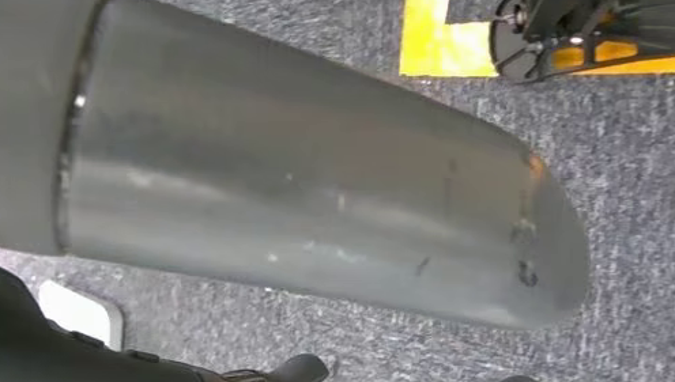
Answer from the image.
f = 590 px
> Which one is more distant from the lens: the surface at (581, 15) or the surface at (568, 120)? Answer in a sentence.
It would be the surface at (568, 120).
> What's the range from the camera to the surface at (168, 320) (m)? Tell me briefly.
Somewhere near 1.08 metres.
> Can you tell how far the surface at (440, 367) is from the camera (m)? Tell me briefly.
0.70 metres or so.
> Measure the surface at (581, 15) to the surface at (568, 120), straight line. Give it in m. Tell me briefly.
Roughly 0.13 metres in a straight line.
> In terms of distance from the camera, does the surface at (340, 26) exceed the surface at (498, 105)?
Yes
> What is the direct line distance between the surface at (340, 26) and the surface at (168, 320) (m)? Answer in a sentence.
I get 0.61 metres.
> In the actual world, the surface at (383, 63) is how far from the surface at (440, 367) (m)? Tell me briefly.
0.40 metres or so.
